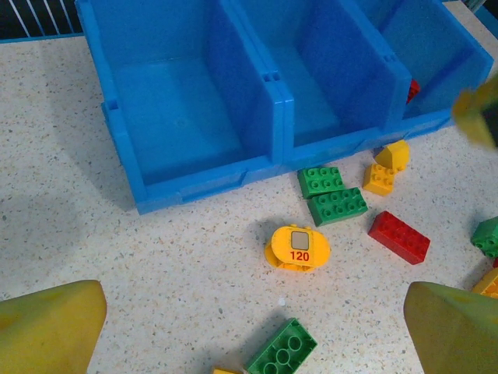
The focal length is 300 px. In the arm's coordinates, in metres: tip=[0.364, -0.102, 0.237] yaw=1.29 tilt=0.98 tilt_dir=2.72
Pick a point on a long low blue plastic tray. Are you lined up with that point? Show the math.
Long low blue plastic tray: at (230, 93)
Where the gripper would land if lowered straight down: (204, 331)
Gap right in the image ~ 0.008 m
Gap up in the image ~ 0.266 m
Image right, in the arm's axes = (cos(yaw), sin(yaw)) = (cos(1.29), sin(1.29)) = (0.277, 0.961)
Image up, in the arm's axes = (-sin(yaw), cos(yaw)) = (-0.961, 0.277)
Move = gap right * image right + gap up * image up = 0.008 * (0.277, 0.961) + 0.266 * (-0.961, 0.277) = (-0.253, 0.081) m
Target = tip + move = (0.364, -0.102) + (-0.253, 0.081) = (0.111, -0.021) m
Distance to move = sqrt((-0.253)**2 + 0.081**2) = 0.266 m
Lined up (within 0.02 m)? 0.266 >= 0.02, so no
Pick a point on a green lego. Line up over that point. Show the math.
Green lego: at (485, 238)
Where the gripper would land if lowered straight down: (204, 331)
Gap right in the image ~ 0.335 m
Gap up in the image ~ 0.110 m
Image right, in the arm's axes = (cos(yaw), sin(yaw)) = (cos(1.29), sin(1.29)) = (0.277, 0.961)
Image up, in the arm's axes = (-sin(yaw), cos(yaw)) = (-0.961, 0.277)
Move = gap right * image right + gap up * image up = 0.335 * (0.277, 0.961) + 0.110 * (-0.961, 0.277) = (-0.013, 0.352) m
Target = tip + move = (0.364, -0.102) + (-0.013, 0.352) = (0.351, 0.250) m
Distance to move = sqrt((-0.013)**2 + 0.352**2) = 0.352 m
Lined up before moving (within 0.02 m)? 0.352 >= 0.02, so no
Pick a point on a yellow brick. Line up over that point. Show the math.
Yellow brick: at (379, 178)
Where the gripper would land if lowered straight down: (204, 331)
Gap right in the image ~ 0.203 m
Gap up in the image ~ 0.177 m
Image right, in the arm's axes = (cos(yaw), sin(yaw)) = (cos(1.29), sin(1.29)) = (0.277, 0.961)
Image up, in the arm's axes = (-sin(yaw), cos(yaw)) = (-0.961, 0.277)
Move = gap right * image right + gap up * image up = 0.203 * (0.277, 0.961) + 0.177 * (-0.961, 0.277) = (-0.114, 0.244) m
Target = tip + move = (0.364, -0.102) + (-0.114, 0.244) = (0.250, 0.142) m
Distance to move = sqrt((-0.114)**2 + 0.244**2) = 0.269 m
Lined up before moving (within 0.02 m)? 0.269 >= 0.02, so no
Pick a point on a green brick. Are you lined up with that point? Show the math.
Green brick: at (339, 206)
Where the gripper would land if lowered straight down: (204, 331)
Gap right in the image ~ 0.143 m
Gap up in the image ~ 0.134 m
Image right, in the arm's axes = (cos(yaw), sin(yaw)) = (cos(1.29), sin(1.29)) = (0.277, 0.961)
Image up, in the arm's axes = (-sin(yaw), cos(yaw)) = (-0.961, 0.277)
Move = gap right * image right + gap up * image up = 0.143 * (0.277, 0.961) + 0.134 * (-0.961, 0.277) = (-0.089, 0.175) m
Target = tip + move = (0.364, -0.102) + (-0.089, 0.175) = (0.275, 0.073) m
Distance to move = sqrt((-0.089)**2 + 0.175**2) = 0.196 m
Lined up (within 0.02 m)? 0.196 >= 0.02, so no
